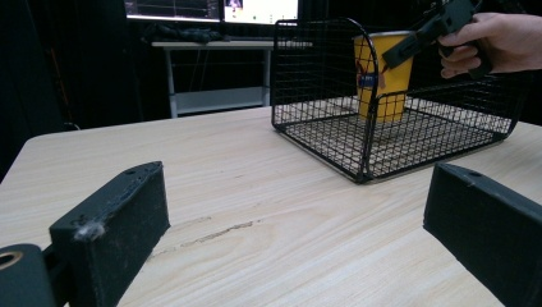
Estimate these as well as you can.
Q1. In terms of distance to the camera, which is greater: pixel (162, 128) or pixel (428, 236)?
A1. Pixel (162, 128).

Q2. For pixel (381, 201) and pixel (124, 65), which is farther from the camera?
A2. Pixel (124, 65).

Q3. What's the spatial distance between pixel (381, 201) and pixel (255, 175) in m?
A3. 0.138 m.

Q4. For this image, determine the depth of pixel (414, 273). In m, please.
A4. 0.193 m.

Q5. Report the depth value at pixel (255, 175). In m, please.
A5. 0.320 m.

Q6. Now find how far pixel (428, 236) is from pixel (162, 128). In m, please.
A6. 0.397 m.

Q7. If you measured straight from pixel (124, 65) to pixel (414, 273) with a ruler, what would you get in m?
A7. 1.716 m.

